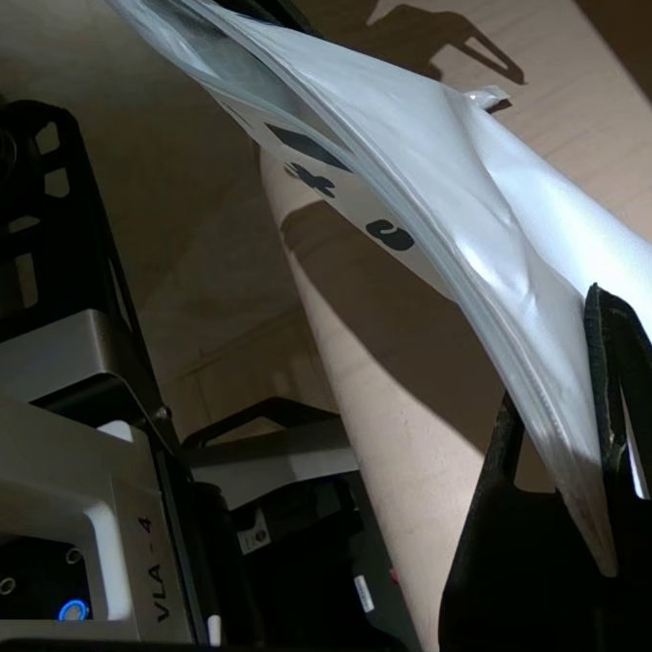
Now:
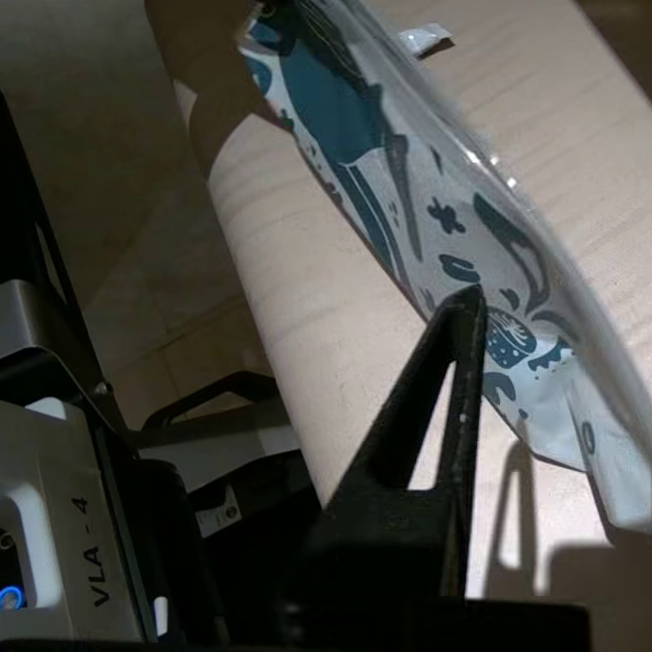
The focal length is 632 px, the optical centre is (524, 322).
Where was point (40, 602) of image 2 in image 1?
[110, 615]
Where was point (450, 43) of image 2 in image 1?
[508, 103]
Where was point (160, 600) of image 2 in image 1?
[214, 618]
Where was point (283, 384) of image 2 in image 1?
[349, 418]
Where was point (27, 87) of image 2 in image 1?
[80, 118]
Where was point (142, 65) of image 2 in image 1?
[188, 99]
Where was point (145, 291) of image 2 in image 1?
[182, 315]
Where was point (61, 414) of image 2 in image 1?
[128, 436]
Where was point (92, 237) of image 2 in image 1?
[134, 262]
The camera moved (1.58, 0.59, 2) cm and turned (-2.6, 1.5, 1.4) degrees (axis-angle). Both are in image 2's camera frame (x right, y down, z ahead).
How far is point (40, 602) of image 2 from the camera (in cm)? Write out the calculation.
In image 1: (110, 615)
Lens distortion: too large to triangulate
Depth ≈ 28.9 cm
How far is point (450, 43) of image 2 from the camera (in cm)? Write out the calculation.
In image 1: (508, 103)
Lens distortion: small
Corrected for the turn = (508, 103) rotated by (2.6, -1.5, -1.4) degrees = (485, 71)
Parallax in x = 485 - 450 = 35 px
Pixels from centre = 485 - 524 = -39 px
Depth = (focal length · move right - pixels from centre · move ahead) / parallax = (632 · 1.58 - (-39) · 2) / 35 = (998.56 - (-78)) / 35 = 1076.56 / 35 = 30.8 cm
